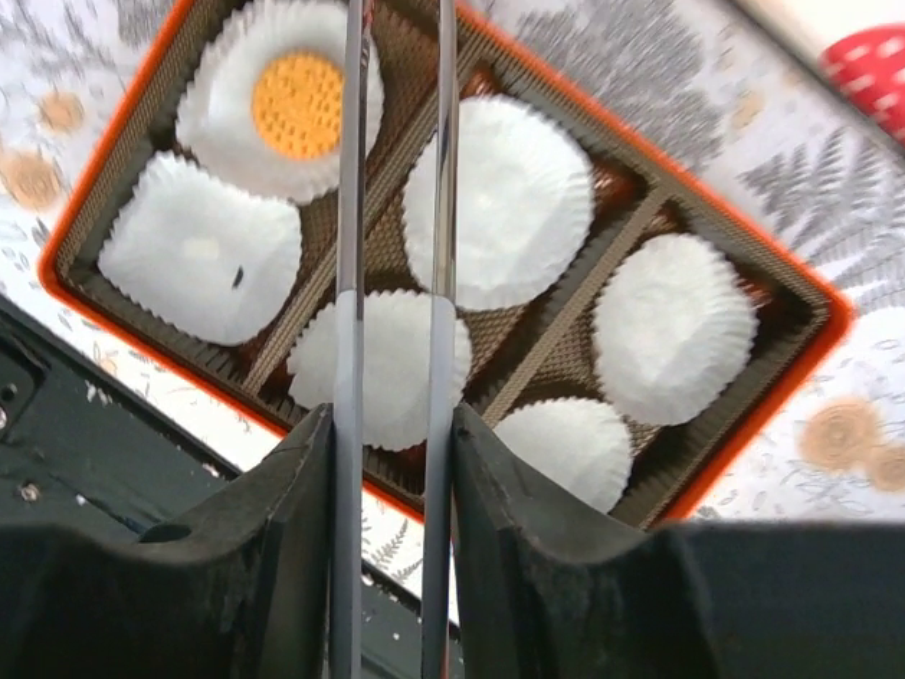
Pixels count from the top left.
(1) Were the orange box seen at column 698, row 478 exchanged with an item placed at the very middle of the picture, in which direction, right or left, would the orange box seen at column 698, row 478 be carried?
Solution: left
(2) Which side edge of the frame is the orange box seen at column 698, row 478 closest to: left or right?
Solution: right
